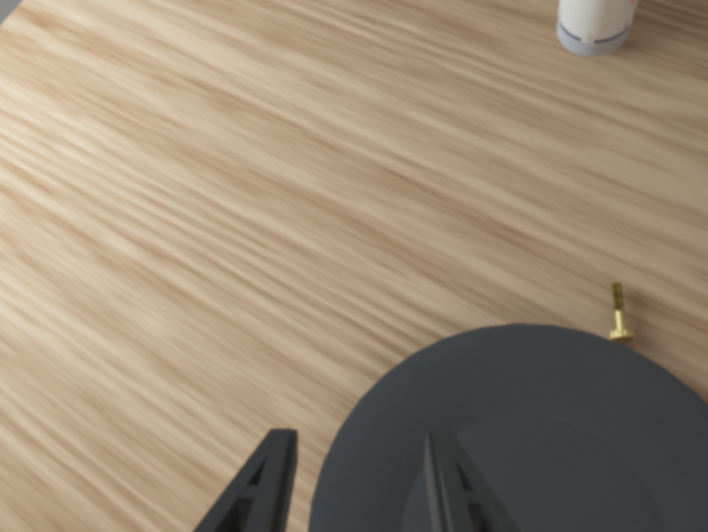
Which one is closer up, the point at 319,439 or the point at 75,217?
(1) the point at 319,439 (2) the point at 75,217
(1) the point at 319,439
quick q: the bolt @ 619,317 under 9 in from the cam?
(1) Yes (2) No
(2) No
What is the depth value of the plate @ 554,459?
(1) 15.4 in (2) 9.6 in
(1) 15.4 in
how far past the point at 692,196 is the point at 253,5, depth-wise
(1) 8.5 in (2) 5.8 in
(2) 5.8 in
